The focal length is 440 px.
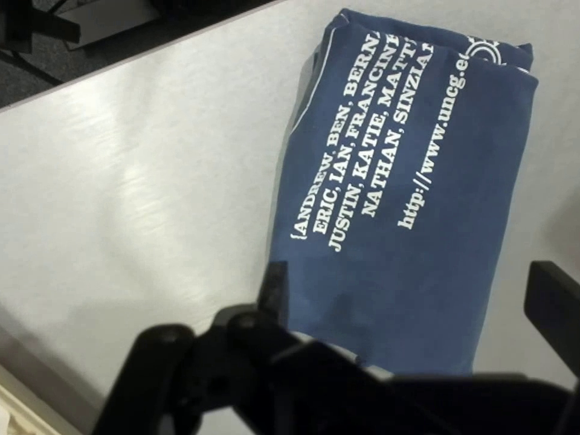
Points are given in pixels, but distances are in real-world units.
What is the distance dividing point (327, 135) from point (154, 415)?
234 millimetres

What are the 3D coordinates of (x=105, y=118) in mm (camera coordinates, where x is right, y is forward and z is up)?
(-130, 324, 70)

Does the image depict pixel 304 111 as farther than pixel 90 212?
No

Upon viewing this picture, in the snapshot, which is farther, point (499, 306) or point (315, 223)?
point (499, 306)

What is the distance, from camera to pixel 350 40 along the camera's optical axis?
0.26 metres

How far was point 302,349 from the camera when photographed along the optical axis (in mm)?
95

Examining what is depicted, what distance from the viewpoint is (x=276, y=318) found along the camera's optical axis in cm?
12.4

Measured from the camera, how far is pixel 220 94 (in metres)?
0.33

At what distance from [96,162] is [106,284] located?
3.78 inches

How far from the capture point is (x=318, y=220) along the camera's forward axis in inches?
12.85

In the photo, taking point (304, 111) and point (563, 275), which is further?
point (304, 111)

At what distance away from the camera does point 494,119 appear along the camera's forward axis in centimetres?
30.2

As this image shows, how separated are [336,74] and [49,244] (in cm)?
24.6

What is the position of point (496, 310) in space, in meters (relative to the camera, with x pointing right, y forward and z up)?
(0.189, 0.395, -0.086)

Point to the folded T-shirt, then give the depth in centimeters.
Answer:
(408,199), 31.4 centimeters

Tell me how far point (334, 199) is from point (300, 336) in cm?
11.9

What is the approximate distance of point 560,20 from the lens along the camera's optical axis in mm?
330

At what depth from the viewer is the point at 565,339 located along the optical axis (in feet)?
0.42
